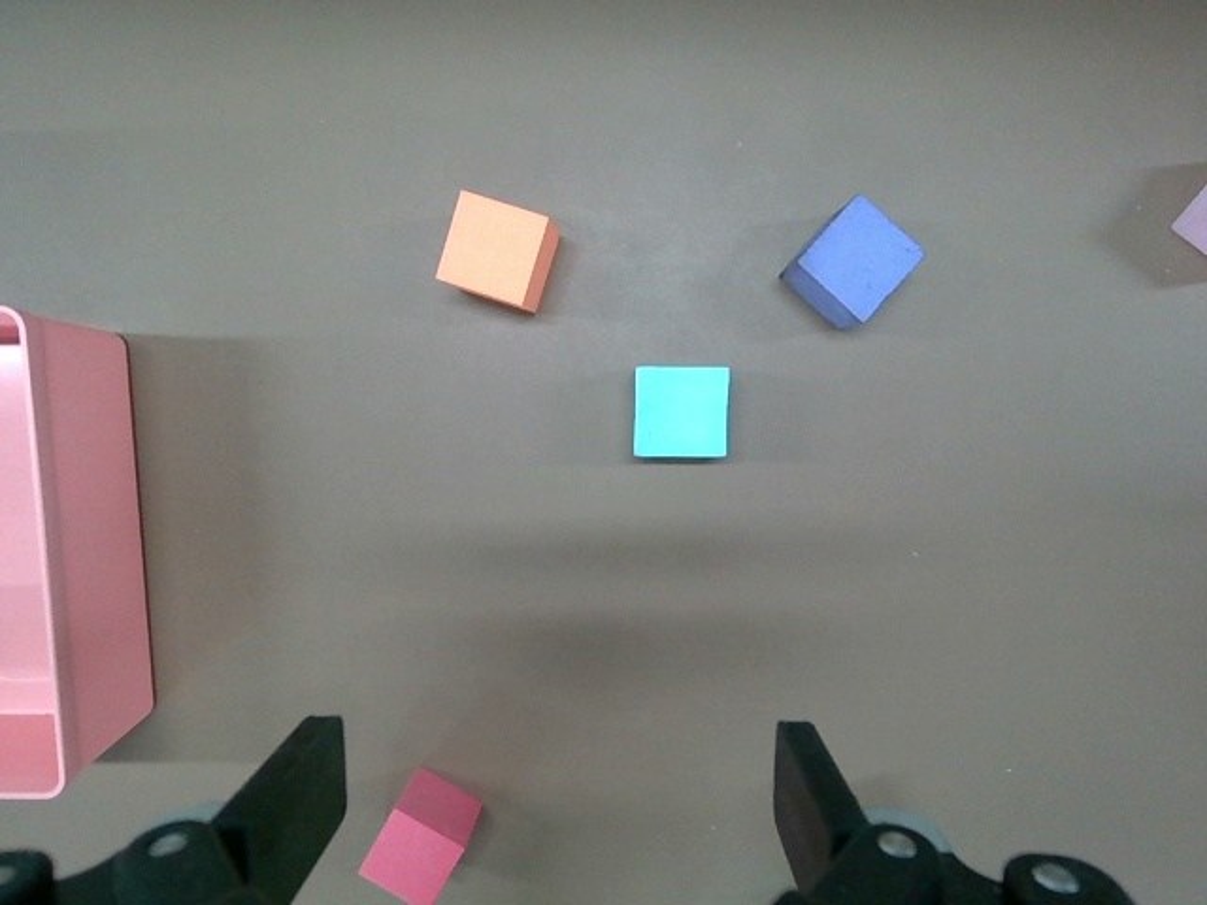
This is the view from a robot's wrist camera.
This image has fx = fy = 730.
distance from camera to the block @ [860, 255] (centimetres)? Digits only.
46.3
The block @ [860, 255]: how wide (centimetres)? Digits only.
7.3
